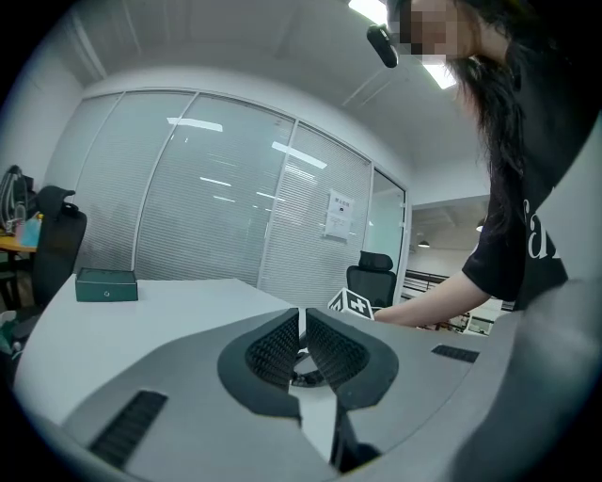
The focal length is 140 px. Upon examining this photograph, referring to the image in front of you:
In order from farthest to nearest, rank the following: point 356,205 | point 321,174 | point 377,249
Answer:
point 377,249 → point 356,205 → point 321,174

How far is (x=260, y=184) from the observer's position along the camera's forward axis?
1.095m

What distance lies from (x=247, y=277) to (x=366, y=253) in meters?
1.000

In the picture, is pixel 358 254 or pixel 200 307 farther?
pixel 358 254

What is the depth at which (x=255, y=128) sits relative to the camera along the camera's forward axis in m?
1.049

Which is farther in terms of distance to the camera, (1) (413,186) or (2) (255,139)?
(1) (413,186)

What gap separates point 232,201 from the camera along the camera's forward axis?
101.6 centimetres

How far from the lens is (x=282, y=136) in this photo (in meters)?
1.155

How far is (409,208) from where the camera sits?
197.7 cm

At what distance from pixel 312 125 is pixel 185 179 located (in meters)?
1.299

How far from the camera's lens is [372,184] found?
5.218 ft

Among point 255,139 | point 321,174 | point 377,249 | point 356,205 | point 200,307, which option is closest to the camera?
point 200,307

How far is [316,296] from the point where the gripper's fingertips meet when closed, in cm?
131.3

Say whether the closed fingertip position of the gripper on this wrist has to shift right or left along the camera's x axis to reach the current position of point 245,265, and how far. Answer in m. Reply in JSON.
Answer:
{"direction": "left", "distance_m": 0.457}

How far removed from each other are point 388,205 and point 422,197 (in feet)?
2.424

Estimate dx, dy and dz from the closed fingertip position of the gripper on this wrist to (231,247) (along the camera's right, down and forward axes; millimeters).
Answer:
(-546, 1, 914)

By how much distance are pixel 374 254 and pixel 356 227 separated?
442 millimetres

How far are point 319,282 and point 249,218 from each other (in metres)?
0.858

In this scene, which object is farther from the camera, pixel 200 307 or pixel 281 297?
pixel 281 297

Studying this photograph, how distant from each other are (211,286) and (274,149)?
1.184 m

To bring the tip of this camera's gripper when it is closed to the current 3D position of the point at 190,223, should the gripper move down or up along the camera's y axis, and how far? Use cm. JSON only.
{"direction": "up", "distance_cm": 17.6}

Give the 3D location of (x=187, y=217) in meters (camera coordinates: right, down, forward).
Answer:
(-0.848, -0.165, 0.881)

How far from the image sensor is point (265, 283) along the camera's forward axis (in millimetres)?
1128

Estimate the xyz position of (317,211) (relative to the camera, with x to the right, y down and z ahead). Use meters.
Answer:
(0.145, -0.270, 1.307)

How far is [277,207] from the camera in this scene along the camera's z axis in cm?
115.9

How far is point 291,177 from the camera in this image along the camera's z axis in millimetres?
1198

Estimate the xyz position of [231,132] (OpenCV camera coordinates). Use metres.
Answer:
(-0.599, -0.924, 0.969)
